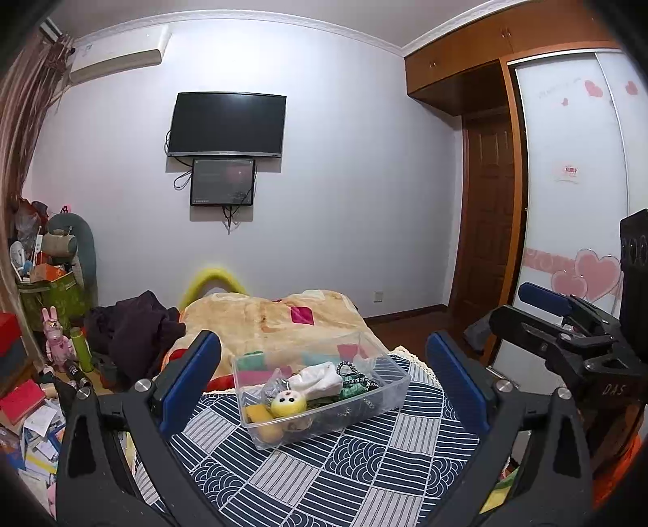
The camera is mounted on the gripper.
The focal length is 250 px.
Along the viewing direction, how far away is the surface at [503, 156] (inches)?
around 62.5 inches

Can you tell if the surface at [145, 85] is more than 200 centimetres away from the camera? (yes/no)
no

